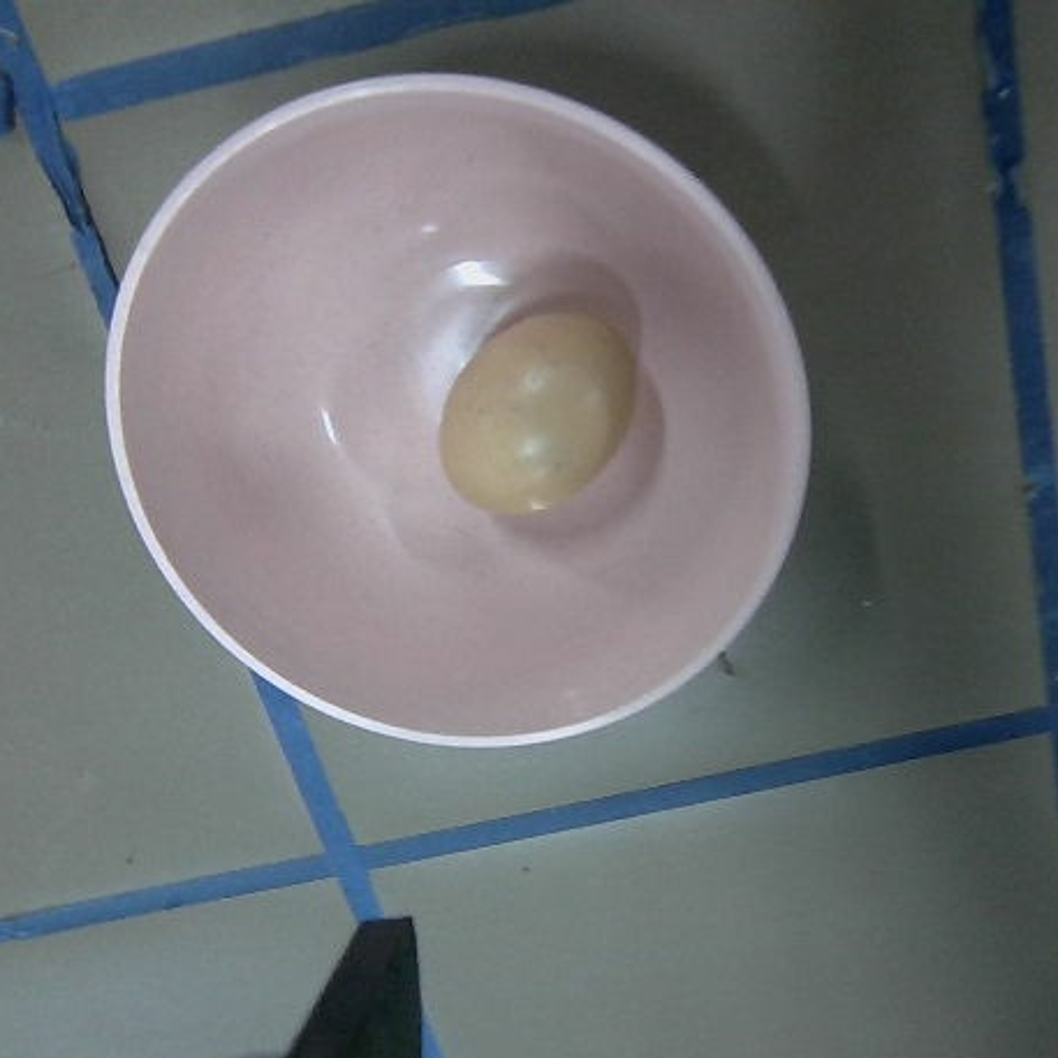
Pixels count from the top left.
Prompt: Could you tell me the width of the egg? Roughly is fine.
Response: 4 centimetres

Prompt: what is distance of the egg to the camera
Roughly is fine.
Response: 25 centimetres

